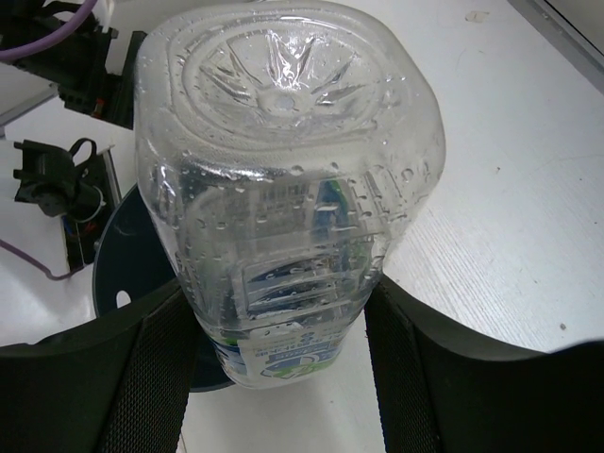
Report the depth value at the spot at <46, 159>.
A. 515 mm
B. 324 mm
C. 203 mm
A
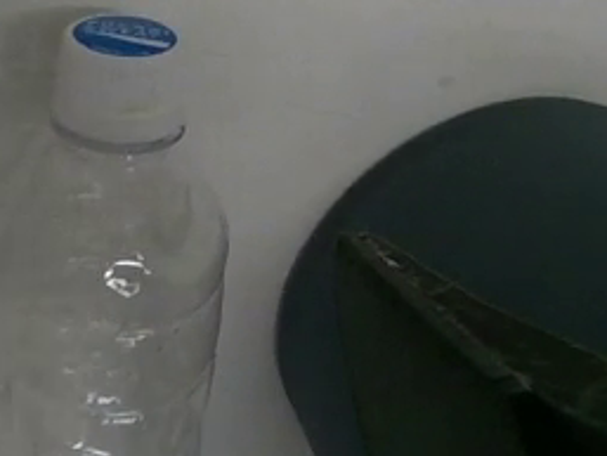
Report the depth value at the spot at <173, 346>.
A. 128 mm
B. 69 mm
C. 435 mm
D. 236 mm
D
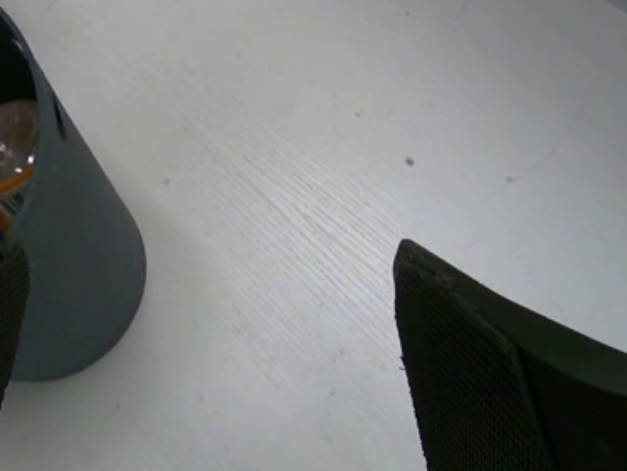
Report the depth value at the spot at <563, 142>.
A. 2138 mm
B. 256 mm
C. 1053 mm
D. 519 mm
D
